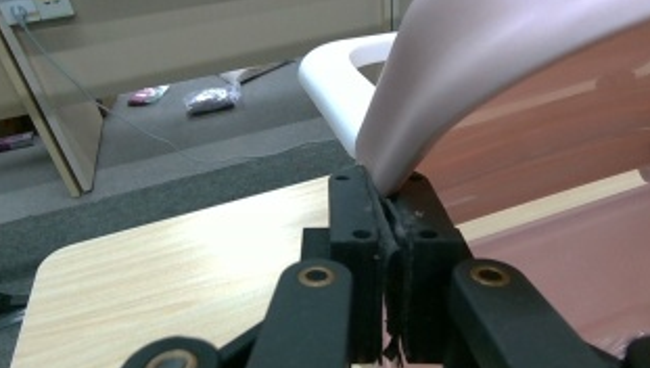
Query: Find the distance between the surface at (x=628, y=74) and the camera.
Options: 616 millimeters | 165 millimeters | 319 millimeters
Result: 165 millimeters
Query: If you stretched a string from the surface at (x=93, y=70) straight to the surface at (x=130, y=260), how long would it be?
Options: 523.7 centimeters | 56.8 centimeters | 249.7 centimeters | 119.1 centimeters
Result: 119.1 centimeters
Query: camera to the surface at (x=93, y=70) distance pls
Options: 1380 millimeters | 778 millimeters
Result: 1380 millimeters
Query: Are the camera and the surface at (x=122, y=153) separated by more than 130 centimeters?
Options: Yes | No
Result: Yes
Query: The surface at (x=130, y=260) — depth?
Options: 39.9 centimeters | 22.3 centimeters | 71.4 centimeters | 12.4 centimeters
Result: 39.9 centimeters
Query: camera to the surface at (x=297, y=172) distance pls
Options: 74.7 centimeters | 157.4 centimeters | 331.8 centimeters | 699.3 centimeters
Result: 157.4 centimeters
